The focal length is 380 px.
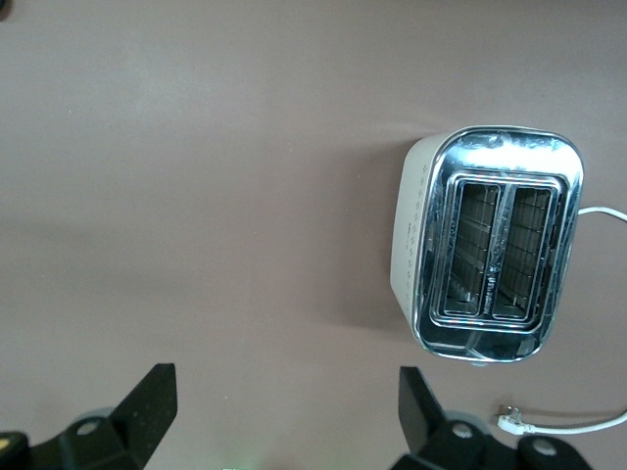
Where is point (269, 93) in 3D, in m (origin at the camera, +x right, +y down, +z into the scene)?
(-0.065, -0.203, 0.537)

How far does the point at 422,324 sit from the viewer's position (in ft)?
1.341

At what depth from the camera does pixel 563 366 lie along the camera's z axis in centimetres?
60.4

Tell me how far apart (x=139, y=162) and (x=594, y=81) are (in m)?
0.659

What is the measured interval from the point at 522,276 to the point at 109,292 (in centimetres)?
58.8

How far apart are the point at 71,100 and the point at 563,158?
2.085 ft

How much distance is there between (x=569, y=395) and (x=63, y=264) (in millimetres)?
840

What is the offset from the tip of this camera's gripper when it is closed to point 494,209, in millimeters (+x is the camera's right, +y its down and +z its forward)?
(192, -88, 220)

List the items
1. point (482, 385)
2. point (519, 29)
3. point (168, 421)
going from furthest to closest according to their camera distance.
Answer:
point (482, 385), point (519, 29), point (168, 421)

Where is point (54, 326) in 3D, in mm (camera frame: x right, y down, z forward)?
(-426, 147, 612)

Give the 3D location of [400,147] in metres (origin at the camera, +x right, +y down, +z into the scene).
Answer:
(0.121, -0.129, 0.546)

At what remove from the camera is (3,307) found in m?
0.607

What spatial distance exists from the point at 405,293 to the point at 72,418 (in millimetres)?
608

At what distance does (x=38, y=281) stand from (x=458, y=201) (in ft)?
2.075

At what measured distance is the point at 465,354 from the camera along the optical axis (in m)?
0.409

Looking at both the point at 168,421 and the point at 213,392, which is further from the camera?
the point at 213,392

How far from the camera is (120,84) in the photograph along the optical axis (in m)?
0.540

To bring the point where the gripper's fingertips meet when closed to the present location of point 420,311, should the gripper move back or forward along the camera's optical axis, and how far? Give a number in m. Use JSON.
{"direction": "forward", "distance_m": 0.244}

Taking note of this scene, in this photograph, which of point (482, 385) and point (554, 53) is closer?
point (554, 53)

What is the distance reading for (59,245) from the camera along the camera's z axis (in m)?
0.586

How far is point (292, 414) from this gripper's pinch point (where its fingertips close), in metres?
0.527

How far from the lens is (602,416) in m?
0.617

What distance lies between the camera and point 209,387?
2.055ft

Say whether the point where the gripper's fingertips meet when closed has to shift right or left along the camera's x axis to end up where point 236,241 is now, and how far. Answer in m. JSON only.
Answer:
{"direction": "left", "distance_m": 0.110}

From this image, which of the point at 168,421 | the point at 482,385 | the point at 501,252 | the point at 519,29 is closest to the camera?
the point at 168,421

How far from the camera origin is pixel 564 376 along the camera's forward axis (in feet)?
1.990
